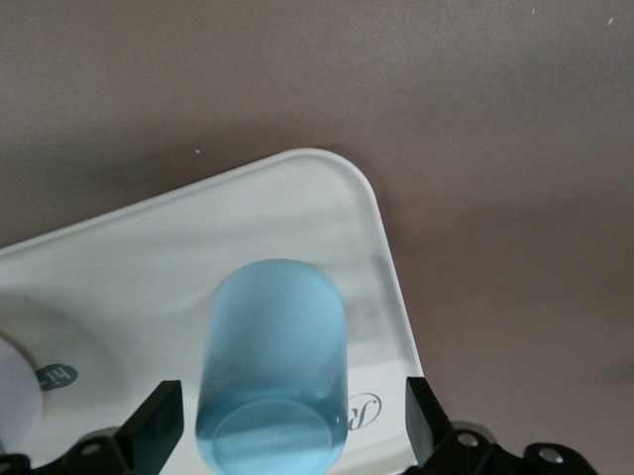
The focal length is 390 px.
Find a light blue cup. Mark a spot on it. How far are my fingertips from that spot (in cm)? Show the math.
Where the fingertips would meet: pixel (295, 386), depth ≈ 16.4 cm
Light blue cup: pixel (272, 361), depth ≈ 13.6 cm
Ahead = object depth − fingertip depth = 13.6 − 16.4 = -2.8 cm
Right of the fingertips ≈ -0.6 cm
Down from the fingertips ≈ -2.0 cm
Straight-line distance = √(ahead² + right² + down²) = √((-2.8)² + (-0.6)² + (-2.0)²) = 3.5 cm
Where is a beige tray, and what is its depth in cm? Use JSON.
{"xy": [149, 257], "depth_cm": 19.5}
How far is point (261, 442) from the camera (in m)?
0.124
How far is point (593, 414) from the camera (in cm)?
26.5
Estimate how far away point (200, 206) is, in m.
0.188
